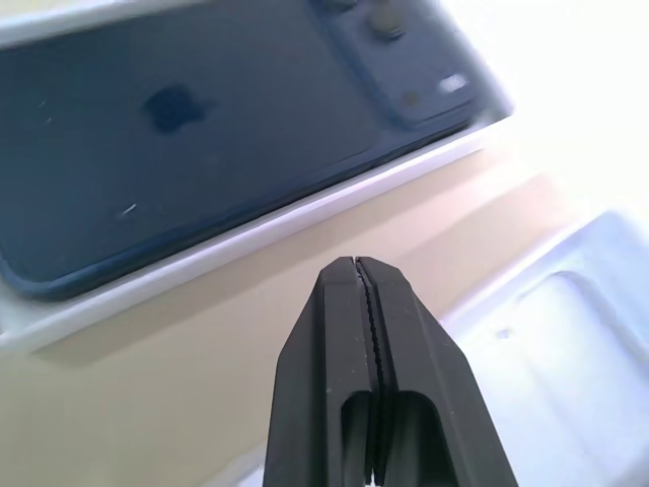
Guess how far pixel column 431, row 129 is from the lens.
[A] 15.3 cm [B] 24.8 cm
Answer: A
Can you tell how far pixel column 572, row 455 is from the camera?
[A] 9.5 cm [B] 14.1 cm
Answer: B
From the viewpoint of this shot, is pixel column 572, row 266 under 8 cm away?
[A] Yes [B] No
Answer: B
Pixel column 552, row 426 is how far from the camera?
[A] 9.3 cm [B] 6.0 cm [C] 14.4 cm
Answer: C
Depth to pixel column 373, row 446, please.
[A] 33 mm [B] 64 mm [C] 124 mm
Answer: B
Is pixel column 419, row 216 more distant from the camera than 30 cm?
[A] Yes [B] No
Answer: B
